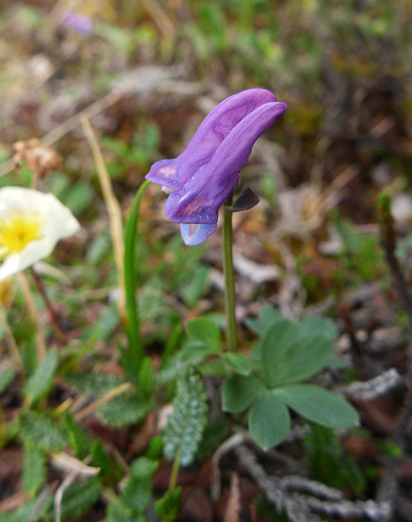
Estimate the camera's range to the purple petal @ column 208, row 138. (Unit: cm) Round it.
6

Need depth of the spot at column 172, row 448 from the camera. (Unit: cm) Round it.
7

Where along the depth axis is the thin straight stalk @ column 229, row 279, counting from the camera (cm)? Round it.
7

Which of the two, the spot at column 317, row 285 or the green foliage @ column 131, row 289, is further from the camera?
spot at column 317, row 285

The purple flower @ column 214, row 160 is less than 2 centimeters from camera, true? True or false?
False

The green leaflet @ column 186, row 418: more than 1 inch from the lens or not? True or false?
True

